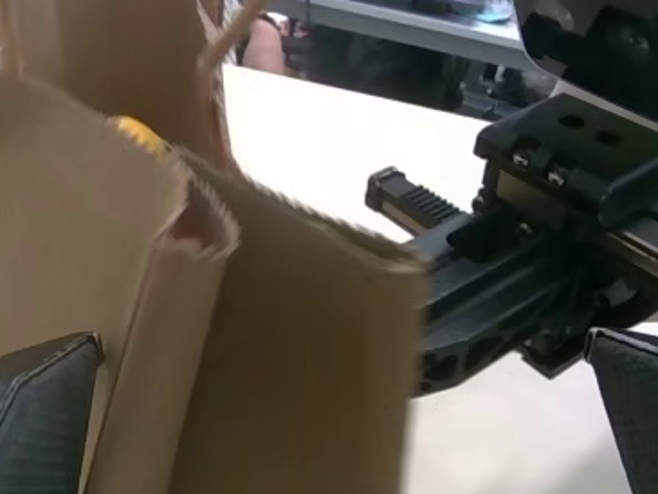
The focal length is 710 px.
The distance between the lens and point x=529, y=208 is 0.17 m.
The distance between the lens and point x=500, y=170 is 0.17 m.
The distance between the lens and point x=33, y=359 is 0.08 m.
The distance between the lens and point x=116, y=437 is 0.09 m.
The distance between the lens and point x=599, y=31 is 0.15 m.
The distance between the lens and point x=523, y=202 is 0.17 m.
